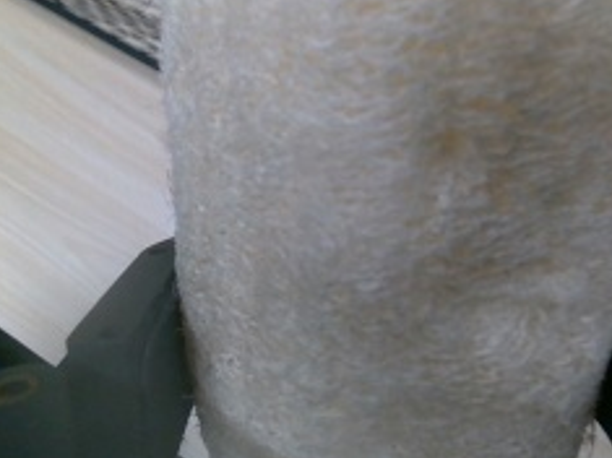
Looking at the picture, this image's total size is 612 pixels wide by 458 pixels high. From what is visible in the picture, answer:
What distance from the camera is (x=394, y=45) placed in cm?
4.8

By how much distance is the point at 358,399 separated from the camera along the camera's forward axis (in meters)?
0.07

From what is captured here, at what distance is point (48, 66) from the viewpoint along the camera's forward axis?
297 mm

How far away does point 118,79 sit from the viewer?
0.939 feet

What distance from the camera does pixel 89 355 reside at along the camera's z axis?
6.8 cm

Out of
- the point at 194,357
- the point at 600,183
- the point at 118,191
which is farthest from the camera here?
the point at 118,191

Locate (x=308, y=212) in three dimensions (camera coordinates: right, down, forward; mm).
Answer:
(0, -2, 57)

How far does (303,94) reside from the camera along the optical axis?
53 millimetres

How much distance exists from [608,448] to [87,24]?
0.27 m

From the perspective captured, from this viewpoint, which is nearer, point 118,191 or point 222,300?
point 222,300

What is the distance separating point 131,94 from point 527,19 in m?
0.27

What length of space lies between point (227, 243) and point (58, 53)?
0.27 metres

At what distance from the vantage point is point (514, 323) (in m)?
0.06

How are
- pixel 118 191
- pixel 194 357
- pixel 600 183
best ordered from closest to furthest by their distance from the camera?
pixel 600 183 < pixel 194 357 < pixel 118 191

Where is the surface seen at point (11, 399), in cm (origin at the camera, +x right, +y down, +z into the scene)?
(-3.3, 1.9, 6.4)

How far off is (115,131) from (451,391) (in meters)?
0.26

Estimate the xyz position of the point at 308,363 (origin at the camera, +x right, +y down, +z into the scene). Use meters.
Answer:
(0.000, 0.016, 0.066)

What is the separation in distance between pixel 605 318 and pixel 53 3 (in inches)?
7.89

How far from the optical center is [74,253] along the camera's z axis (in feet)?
1.02

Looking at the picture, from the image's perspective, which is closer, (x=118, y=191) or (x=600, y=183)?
(x=600, y=183)

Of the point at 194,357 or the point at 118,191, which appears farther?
the point at 118,191

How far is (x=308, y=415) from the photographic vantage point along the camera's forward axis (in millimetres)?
69

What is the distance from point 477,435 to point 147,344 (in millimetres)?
42
